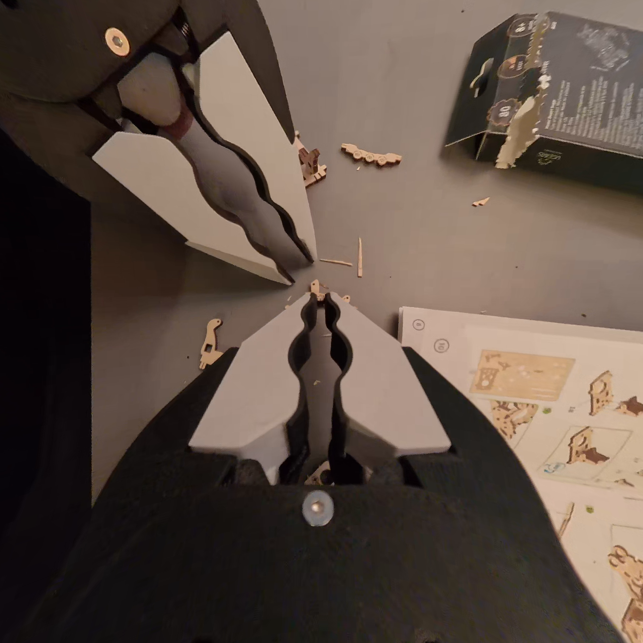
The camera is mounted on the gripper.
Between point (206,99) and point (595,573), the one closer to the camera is point (206,99).
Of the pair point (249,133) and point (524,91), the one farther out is point (524,91).
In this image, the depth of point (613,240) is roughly 17.6cm.
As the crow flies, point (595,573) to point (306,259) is 23.3cm.
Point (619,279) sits 17.1cm from the camera.
